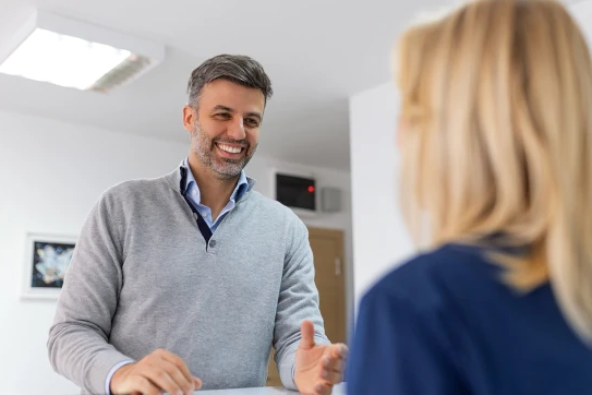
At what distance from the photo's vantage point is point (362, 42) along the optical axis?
328cm

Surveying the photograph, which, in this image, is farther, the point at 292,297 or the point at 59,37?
the point at 59,37

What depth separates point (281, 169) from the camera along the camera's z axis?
5.42 metres

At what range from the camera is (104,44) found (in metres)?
3.11

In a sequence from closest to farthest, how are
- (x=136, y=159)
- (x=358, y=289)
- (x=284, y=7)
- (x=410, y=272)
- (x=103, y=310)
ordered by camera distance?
(x=410, y=272), (x=103, y=310), (x=284, y=7), (x=358, y=289), (x=136, y=159)

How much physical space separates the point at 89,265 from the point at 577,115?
1.01 metres

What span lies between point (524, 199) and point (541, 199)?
0.06 feet

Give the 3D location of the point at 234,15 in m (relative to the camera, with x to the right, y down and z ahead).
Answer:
(-0.27, -0.81, 3.02)

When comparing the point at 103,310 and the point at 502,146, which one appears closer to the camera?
the point at 502,146

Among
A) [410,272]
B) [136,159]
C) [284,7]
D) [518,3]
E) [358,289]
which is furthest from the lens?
[136,159]

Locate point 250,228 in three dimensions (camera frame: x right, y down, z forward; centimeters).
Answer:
(-10, 7, 152)

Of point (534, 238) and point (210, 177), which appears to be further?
point (210, 177)

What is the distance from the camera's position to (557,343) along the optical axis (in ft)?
1.70

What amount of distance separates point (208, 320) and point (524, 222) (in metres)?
0.96

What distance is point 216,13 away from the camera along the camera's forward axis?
2.99m

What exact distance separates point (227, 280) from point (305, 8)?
1804 millimetres

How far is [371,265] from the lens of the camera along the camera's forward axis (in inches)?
154

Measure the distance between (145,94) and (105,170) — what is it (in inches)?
35.9

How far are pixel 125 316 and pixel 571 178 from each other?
103 centimetres

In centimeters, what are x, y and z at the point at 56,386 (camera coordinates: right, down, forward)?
(-148, 117, 421)

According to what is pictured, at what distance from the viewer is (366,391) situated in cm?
52

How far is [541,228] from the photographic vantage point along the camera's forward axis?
0.54 m

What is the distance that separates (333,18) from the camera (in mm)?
3028
